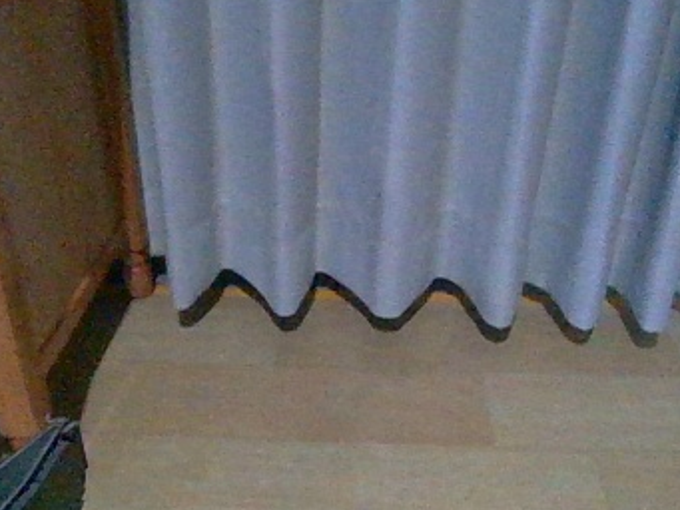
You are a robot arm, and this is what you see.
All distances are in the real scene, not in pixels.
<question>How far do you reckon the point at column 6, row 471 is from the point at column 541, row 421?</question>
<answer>0.898 meters</answer>
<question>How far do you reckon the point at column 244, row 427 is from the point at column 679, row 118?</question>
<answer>0.585 meters</answer>
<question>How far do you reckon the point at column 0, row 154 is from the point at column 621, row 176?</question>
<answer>0.597 meters</answer>
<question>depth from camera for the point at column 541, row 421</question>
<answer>0.925 meters</answer>
